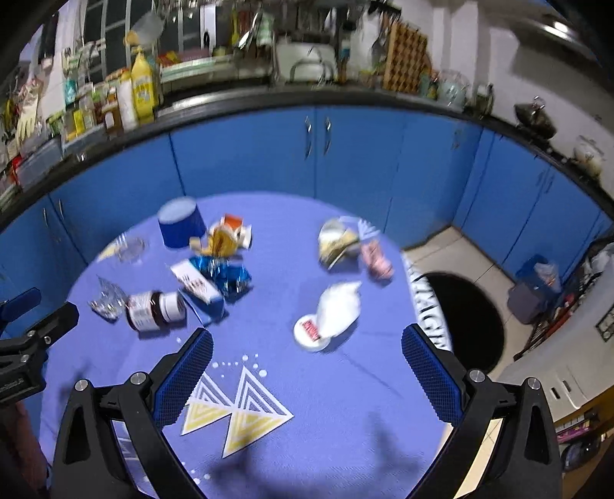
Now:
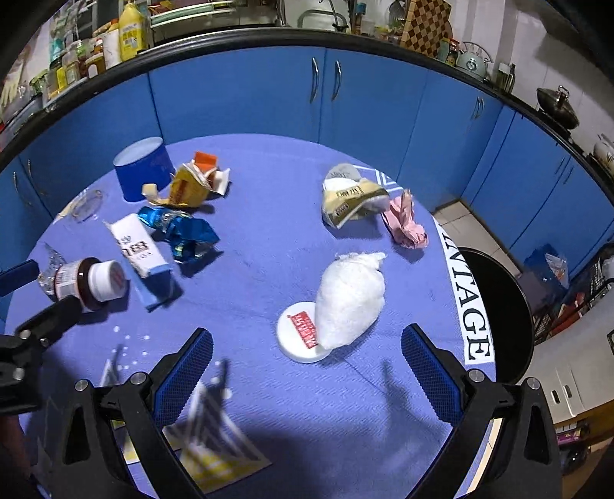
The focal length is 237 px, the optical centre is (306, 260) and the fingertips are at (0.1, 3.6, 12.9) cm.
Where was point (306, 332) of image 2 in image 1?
[312, 332]
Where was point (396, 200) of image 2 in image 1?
[369, 245]
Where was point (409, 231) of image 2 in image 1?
[377, 265]
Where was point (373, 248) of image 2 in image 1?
[354, 279]
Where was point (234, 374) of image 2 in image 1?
[267, 361]
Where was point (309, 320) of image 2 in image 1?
[313, 325]
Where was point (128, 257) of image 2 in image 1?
[191, 290]
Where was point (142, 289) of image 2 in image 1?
[200, 312]
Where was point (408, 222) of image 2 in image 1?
[377, 260]
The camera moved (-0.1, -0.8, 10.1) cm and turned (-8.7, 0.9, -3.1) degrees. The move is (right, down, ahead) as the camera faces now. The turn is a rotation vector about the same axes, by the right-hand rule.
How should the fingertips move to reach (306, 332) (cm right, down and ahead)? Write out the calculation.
Match in image 1: (312, 332)
Lens distortion: small
Corrected for the turn = (312, 332) rotated by (8.7, -0.9, 3.1) degrees = (305, 294)
Parallax in y = 294 − 332 = -38 px
Pixels from centre = 294 − 260 = 34 px
Depth = (focal length × move down − pixels from centre × move ahead) / parallax = (237 × (-0.8) − 34 × 10.1) / (-38) = (-189.6 − 343.4) / (-38) = -533 / (-38) = 14.0 cm
Right of the camera = (x − centre x) × depth / focal length = (306 − 306) × 14.0 / 237 = 0.0 cm
Down from the camera = (y − centre y) × depth / focal length = (332 − 260) × 14.0 / 237 = 4.3 cm
From the fingertips = (right, down, depth) − fingertips = (0.0, 4.3, 14.0) − (0.1, 3.6, 12.9) = (-0.1, 0.7, 1.1) cm
Would closing now pinch that exact spot? maybe
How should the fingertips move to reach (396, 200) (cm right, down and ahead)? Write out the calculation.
Match in image 1: (369, 245)
Lens distortion: too large to triangulate
Estimated depth ≈ 19.4 cm
Right of the camera ≈ 8.0 cm
Down from the camera ≈ -5.3 cm
From the fingertips = (right, down, depth) − fingertips = (8.0, -5.3, 19.4) − (0.1, 3.6, 12.9) = (7.9, -8.9, 6.5) cm
Would closing now pinch that exact spot? no
